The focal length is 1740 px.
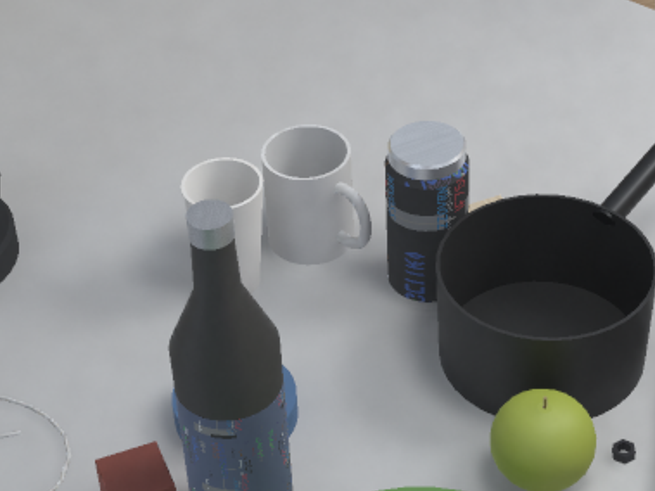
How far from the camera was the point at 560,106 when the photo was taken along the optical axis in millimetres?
1669

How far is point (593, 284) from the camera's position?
1461 millimetres

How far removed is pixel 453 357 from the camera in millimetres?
1371

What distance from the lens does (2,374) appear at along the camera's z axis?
142.9 cm

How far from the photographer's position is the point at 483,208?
55.69 inches

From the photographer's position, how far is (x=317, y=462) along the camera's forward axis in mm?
1343

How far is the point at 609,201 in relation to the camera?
1.413 m

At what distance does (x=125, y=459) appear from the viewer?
1.288 meters

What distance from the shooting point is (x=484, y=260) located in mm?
1451
